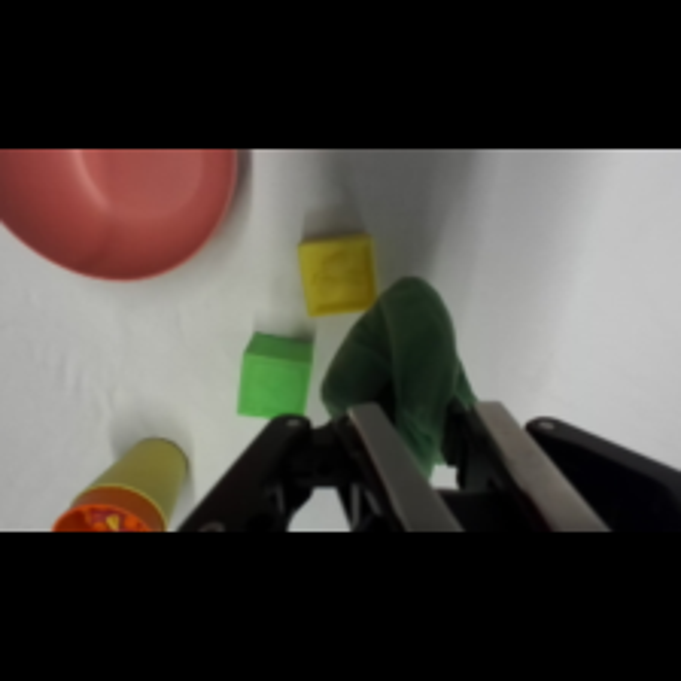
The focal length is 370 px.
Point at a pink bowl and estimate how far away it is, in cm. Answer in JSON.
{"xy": [104, 214], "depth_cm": 29.7}
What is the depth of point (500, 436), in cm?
9.7
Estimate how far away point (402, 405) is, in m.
0.128
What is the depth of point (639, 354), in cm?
35.5
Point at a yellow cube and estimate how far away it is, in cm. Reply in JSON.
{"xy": [338, 275], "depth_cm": 27.7}
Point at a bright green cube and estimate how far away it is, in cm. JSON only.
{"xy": [275, 375], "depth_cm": 30.1}
